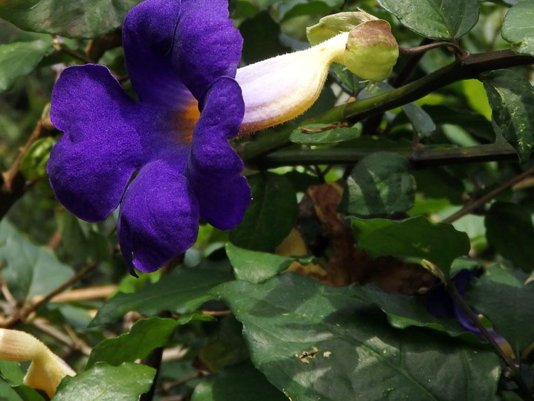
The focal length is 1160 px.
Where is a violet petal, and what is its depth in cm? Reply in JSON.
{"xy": [93, 141], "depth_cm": 18.3}
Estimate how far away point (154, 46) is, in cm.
18.6
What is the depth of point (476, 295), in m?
0.208
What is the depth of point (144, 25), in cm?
18.5
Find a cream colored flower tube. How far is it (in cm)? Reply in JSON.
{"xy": [33, 352], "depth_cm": 19.9}
